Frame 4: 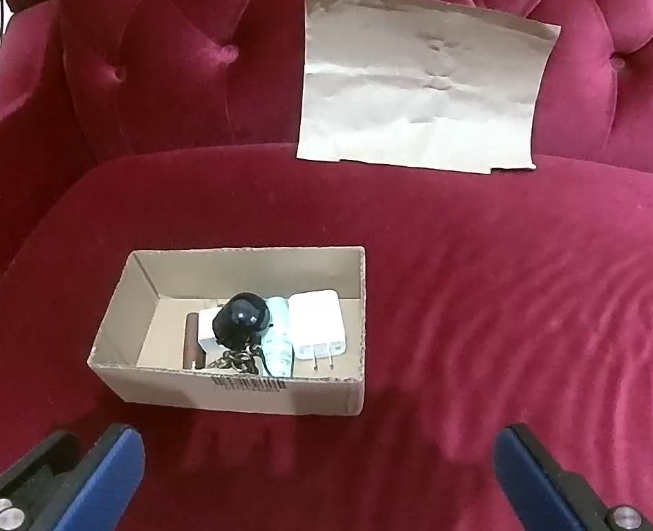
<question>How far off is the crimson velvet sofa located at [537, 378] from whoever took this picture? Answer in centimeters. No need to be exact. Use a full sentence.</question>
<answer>The range from the camera to the crimson velvet sofa located at [537, 378] is 32cm.</answer>
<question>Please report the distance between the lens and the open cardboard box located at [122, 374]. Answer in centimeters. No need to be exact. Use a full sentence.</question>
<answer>The z-distance from the camera to the open cardboard box located at [122, 374] is 29cm.</answer>
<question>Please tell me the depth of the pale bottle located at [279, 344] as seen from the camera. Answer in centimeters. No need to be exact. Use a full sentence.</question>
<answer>The pale bottle located at [279, 344] sits 34cm from the camera.</answer>
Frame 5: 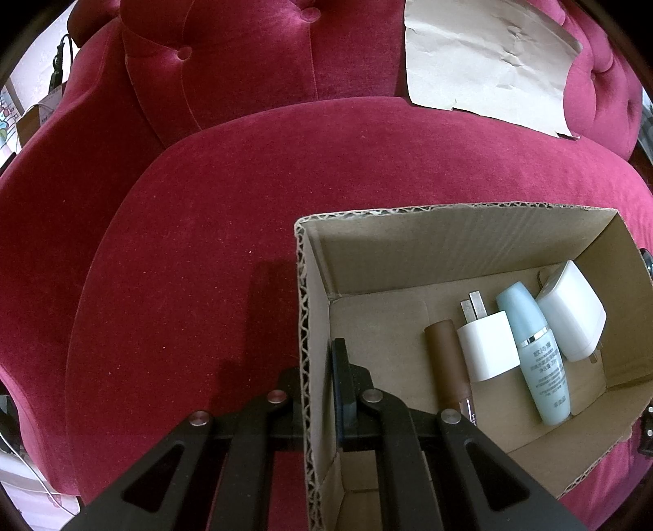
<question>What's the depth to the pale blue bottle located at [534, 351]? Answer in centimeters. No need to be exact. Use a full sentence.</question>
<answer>From the lens, the pale blue bottle located at [534, 351] is about 9cm away.</answer>
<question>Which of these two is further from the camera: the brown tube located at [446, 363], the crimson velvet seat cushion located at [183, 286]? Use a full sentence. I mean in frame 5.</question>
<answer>Ranking the brown tube located at [446, 363] and the crimson velvet seat cushion located at [183, 286] by depth, the farther comes out as the crimson velvet seat cushion.</answer>
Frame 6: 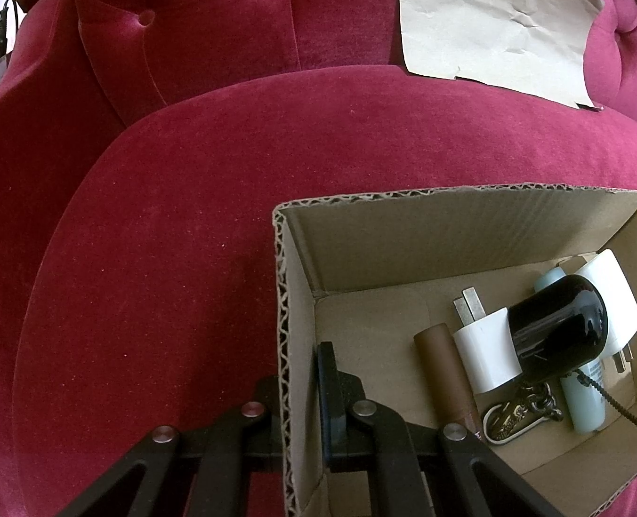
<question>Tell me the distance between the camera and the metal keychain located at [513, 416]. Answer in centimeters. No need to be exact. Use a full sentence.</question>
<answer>As far as I can tell, the metal keychain located at [513, 416] is 10cm from the camera.</answer>
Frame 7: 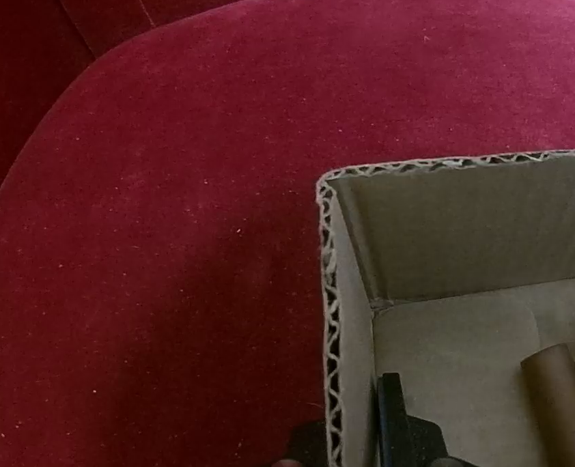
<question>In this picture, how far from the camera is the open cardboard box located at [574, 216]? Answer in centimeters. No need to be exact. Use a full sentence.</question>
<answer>Seen from the camera, the open cardboard box located at [574, 216] lies at a depth of 9cm.</answer>
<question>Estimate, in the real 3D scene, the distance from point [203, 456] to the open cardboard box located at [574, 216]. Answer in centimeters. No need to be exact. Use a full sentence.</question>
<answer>The direct distance between point [203, 456] and the open cardboard box located at [574, 216] works out to 14cm.</answer>
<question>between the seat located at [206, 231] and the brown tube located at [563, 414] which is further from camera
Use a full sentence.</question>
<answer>As for the seat located at [206, 231] and the brown tube located at [563, 414], the farther away is the seat.</answer>
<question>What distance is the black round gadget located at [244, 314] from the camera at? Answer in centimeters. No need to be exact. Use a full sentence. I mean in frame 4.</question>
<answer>In camera coordinates, the black round gadget located at [244, 314] has a depth of 33cm.</answer>
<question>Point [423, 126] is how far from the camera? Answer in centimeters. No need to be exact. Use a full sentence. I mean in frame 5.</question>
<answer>The depth of point [423, 126] is 21cm.</answer>
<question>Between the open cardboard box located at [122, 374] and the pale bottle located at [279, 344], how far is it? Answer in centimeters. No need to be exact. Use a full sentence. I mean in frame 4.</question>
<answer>As the crow flies, the pale bottle located at [279, 344] to the open cardboard box located at [122, 374] is 13cm.</answer>
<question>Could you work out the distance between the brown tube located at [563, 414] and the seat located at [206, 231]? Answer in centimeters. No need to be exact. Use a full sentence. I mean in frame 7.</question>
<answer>A straight line from the brown tube located at [563, 414] to the seat located at [206, 231] would be 15cm long.</answer>
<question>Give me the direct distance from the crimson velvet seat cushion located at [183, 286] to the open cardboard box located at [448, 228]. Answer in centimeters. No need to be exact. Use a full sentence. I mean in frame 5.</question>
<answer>The real-world distance between the crimson velvet seat cushion located at [183, 286] and the open cardboard box located at [448, 228] is approximately 17cm.</answer>
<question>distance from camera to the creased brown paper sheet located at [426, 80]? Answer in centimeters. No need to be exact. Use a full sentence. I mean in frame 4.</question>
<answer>The distance between the camera and the creased brown paper sheet located at [426, 80] comes out to 50cm.</answer>
